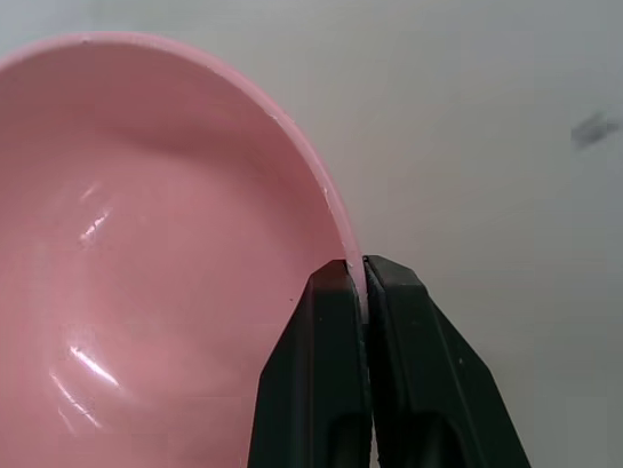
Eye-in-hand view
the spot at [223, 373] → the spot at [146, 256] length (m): 0.042
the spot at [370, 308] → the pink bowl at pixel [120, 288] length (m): 0.093
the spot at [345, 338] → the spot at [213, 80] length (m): 0.064
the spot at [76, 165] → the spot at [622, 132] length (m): 0.167
